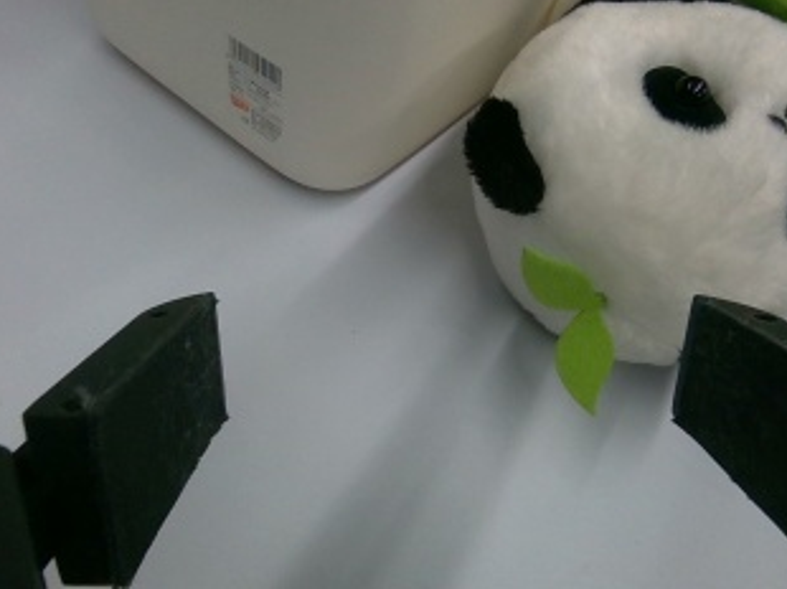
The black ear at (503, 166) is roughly 19 mm across.
